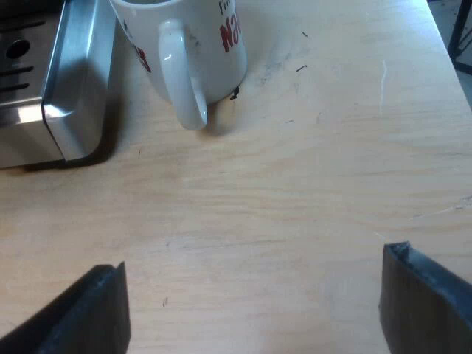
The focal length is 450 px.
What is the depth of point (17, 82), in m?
0.316
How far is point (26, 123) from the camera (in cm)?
30.4
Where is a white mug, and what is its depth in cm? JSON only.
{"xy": [188, 51], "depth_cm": 30.1}
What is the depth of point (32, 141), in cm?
31.4
